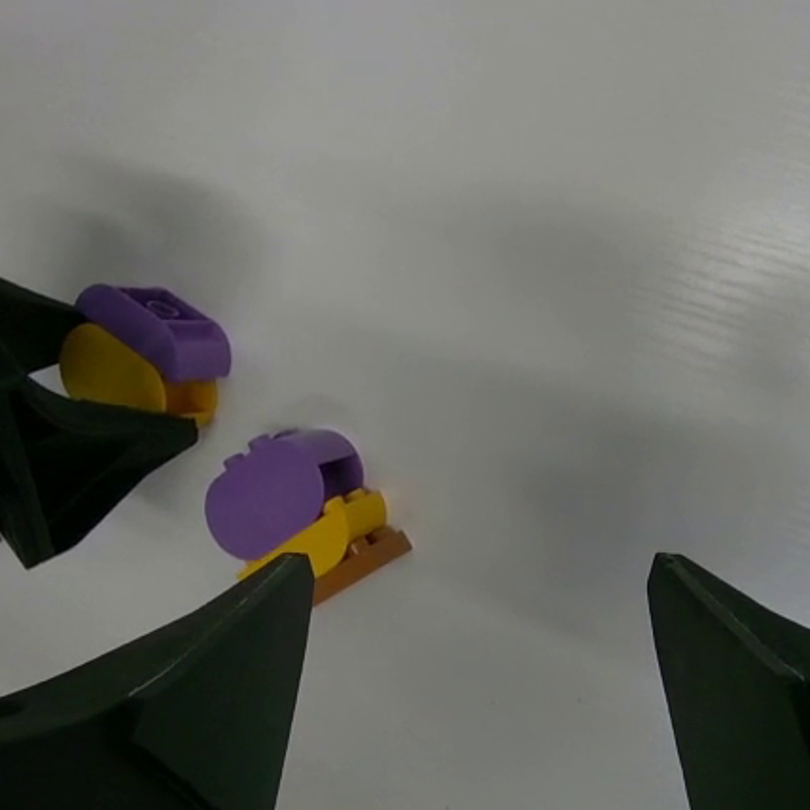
Input: Sweeping upward from the bottom border of the picture, would the purple lego seen at 182,341 be reached after the rounded purple block seen at 271,491?
Output: Yes.
Input: When handing tools across in bottom-to-top image order, which of the rounded purple block seen at 271,491 or the purple lego seen at 182,341 passes over last?
Output: The purple lego.
